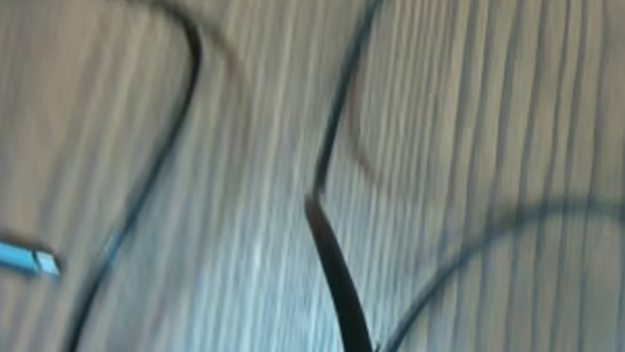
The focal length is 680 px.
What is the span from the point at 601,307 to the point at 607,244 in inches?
0.85

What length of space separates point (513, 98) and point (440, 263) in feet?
0.212

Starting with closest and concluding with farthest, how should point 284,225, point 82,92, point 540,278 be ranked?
point 540,278 < point 284,225 < point 82,92

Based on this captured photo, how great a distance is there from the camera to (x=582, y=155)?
0.755 ft

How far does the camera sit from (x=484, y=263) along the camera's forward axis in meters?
0.234

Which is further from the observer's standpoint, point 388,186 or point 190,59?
point 190,59

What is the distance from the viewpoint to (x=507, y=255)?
23.2 centimetres

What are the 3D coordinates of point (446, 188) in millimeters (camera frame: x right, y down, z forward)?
(49, 4, 239)

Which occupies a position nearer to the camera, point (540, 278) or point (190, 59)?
point (540, 278)

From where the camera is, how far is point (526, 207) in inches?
9.16

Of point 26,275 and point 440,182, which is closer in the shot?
point 440,182

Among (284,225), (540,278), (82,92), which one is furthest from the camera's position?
(82,92)

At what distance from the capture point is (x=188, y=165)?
0.855 ft

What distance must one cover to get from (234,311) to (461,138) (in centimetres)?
10.4

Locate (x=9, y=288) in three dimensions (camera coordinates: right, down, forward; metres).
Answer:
(-0.114, 0.043, 0.271)

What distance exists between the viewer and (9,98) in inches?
10.99

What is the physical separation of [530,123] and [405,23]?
5.9cm

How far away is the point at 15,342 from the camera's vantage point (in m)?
0.268

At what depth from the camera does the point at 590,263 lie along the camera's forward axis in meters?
0.226

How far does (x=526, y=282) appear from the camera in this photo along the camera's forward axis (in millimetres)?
230

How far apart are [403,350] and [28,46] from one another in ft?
0.616

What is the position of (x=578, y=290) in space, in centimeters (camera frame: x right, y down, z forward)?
(9.2, 4.0, 22.6)
